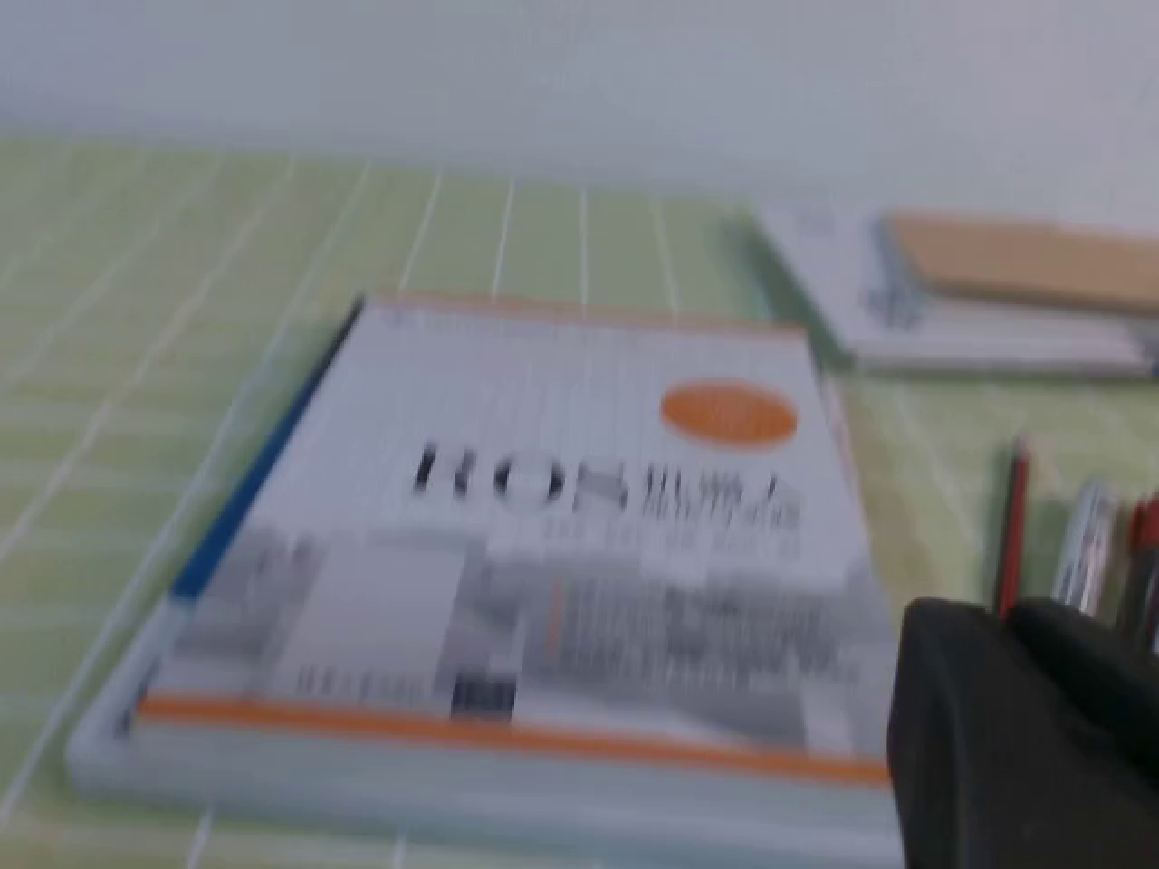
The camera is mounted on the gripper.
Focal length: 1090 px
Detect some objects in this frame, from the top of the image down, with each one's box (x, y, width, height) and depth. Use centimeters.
white book: [757, 206, 402, 171]; 60.1 cm
brown cardboard piece: [886, 212, 273, 103]; 58.4 cm
white book: [67, 302, 833, 563]; 30.9 cm
red pen: [994, 434, 36, 183]; 37.7 cm
silver pen: [1052, 480, 65, 136]; 38.4 cm

